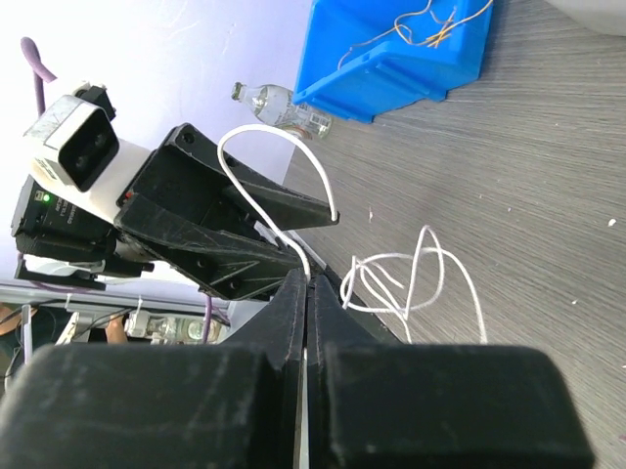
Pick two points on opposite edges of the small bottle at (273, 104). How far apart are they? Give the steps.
Real span ≈ 16.9 cm
Endpoints: (233, 88), (330, 128)
Span in pixels = √((330 - 233)² + (128 - 88)²) = 105 px
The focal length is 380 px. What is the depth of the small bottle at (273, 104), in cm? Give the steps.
Depth = focal length × real span / span in pixels = 380 × 16.9 / 105 = 61.2 cm
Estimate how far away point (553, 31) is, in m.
0.331
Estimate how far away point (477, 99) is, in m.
0.388
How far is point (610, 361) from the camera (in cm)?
25.0
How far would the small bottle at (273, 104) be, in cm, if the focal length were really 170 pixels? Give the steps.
Depth = focal length × real span / span in pixels = 170 × 16.9 / 105 = 27.4 cm
